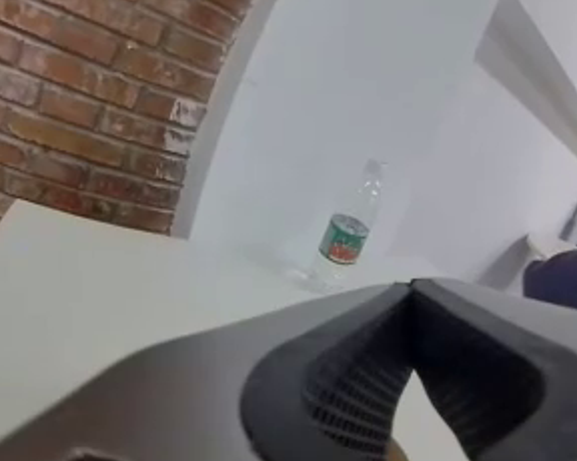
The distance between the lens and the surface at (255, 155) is 453 mm.
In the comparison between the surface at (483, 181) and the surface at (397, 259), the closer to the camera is the surface at (397, 259).
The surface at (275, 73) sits 390 mm from the camera.
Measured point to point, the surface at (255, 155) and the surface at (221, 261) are 165 mm apart.
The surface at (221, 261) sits 484 mm from the camera.
